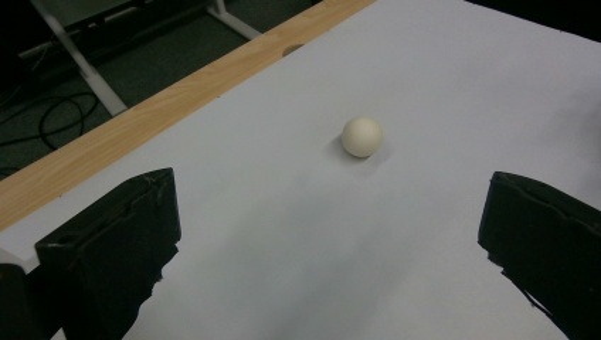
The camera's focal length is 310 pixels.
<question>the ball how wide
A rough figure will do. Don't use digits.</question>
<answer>thirty-eight millimetres</answer>
